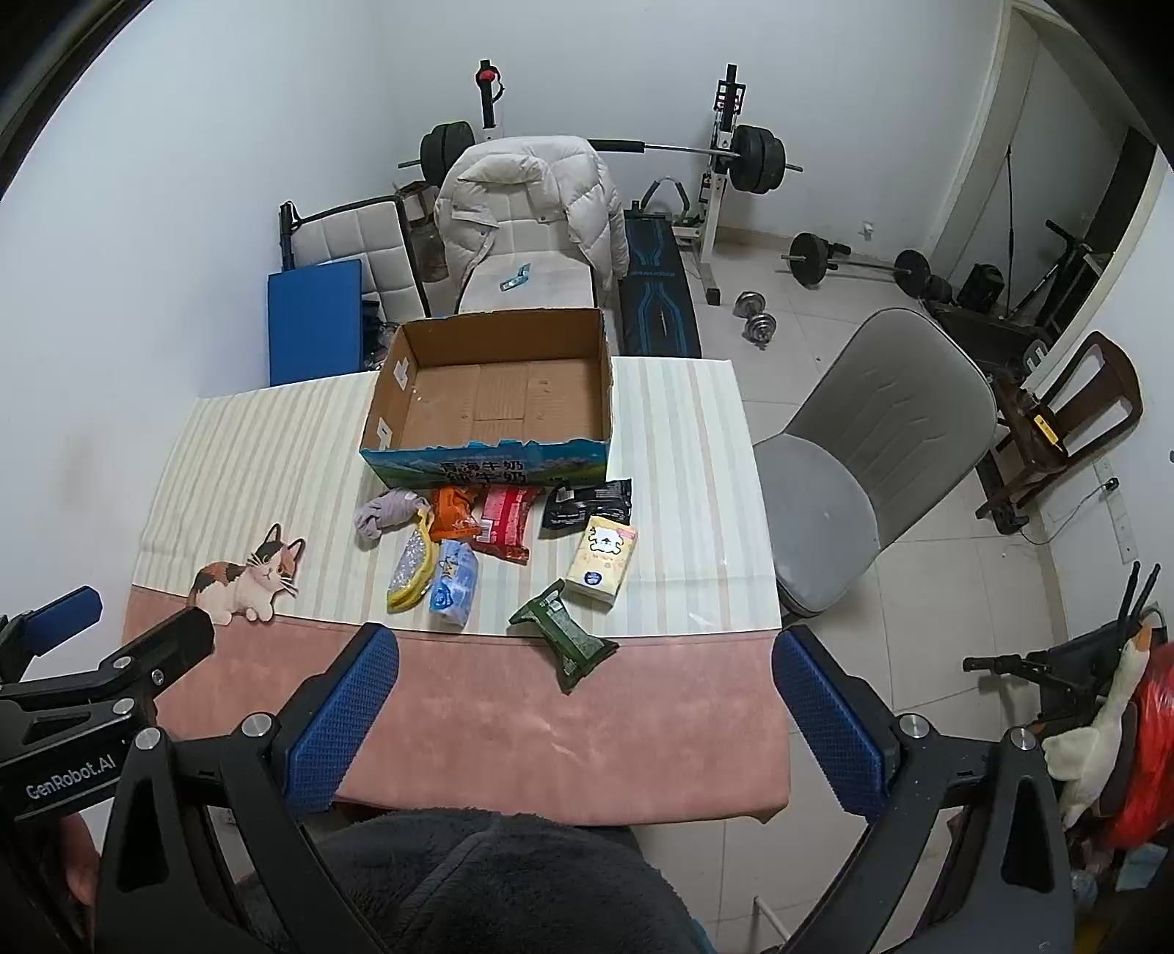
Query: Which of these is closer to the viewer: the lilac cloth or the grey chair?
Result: the lilac cloth
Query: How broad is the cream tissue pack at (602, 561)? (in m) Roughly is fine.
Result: 0.07 m
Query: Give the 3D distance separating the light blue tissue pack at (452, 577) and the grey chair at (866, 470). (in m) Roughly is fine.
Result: 0.94 m
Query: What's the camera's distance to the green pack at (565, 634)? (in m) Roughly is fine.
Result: 0.50 m
